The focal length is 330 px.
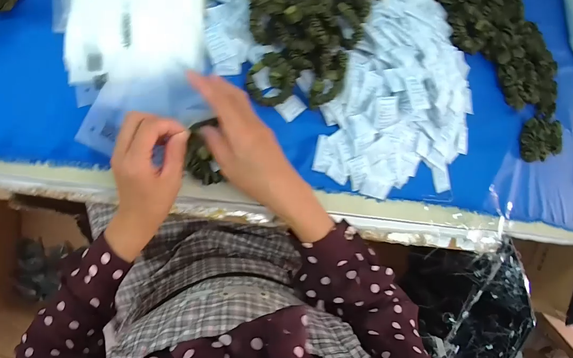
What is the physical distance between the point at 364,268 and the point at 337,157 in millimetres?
153

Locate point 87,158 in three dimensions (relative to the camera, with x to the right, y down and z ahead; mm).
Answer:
(-246, -30, 355)

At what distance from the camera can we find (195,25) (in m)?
0.383

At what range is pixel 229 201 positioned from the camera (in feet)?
1.341

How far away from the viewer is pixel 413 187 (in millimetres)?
499

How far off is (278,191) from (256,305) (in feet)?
0.384

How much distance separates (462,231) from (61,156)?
64.3cm

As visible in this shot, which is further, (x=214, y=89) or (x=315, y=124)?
(x=315, y=124)

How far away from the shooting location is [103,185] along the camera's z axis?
36.2cm

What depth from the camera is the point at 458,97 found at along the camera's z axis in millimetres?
469

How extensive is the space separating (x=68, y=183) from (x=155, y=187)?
144mm

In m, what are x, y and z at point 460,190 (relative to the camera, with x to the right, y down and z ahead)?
(0.315, 0.015, 0.526)

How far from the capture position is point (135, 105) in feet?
1.102

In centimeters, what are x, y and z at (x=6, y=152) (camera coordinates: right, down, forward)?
(-36.1, -4.4, 31.3)

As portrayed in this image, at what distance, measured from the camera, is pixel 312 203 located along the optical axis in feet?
1.186

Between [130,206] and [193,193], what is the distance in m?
0.095

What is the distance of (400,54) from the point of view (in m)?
0.416

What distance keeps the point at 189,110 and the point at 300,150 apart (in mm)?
157

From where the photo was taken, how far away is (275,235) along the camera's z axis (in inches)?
20.96
